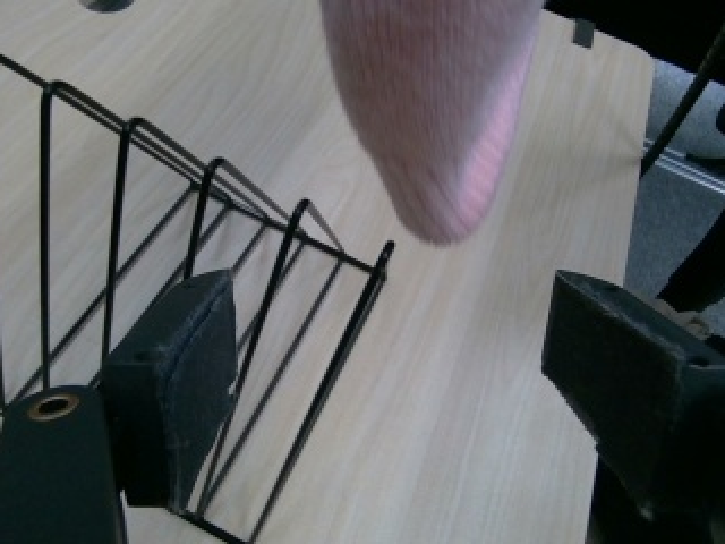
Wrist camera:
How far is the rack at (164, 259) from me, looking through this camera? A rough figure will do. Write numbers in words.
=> thirteen inches
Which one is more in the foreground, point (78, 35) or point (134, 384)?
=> point (134, 384)
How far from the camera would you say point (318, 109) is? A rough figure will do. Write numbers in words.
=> seventeen inches
